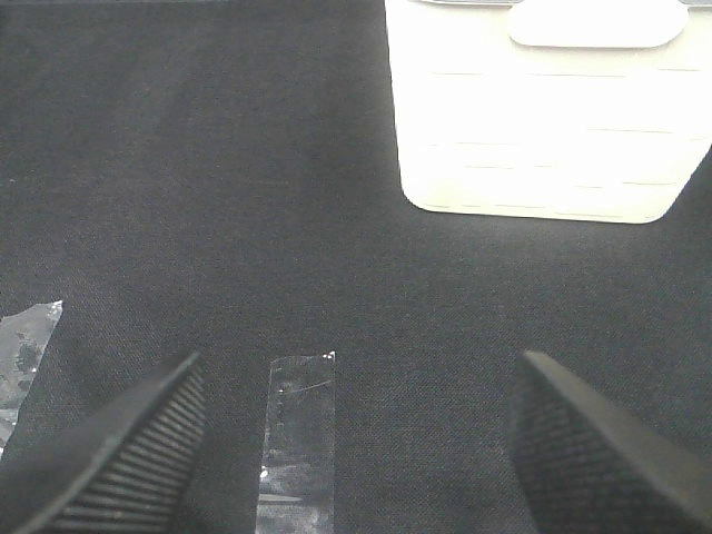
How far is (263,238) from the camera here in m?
0.474

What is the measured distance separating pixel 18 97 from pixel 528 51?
54.4cm

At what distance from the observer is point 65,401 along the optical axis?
0.389m

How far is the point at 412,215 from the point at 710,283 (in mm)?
234

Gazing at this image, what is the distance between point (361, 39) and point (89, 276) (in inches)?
15.70

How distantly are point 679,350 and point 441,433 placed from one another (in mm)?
179

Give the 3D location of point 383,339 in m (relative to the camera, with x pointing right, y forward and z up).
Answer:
(0.020, 0.409, -0.068)

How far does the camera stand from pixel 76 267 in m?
0.462

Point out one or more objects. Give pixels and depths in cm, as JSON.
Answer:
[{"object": "white bin", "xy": [534, 124], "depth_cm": 39.3}]

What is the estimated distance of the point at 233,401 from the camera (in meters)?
0.385

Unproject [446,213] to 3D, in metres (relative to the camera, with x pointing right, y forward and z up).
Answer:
(0.078, 0.482, 0.030)

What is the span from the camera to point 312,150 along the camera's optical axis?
539mm

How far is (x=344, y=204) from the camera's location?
494mm

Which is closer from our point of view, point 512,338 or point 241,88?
point 512,338

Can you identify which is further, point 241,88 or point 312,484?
point 241,88

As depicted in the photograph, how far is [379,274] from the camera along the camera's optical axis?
445 millimetres

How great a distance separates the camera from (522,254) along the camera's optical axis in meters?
0.451
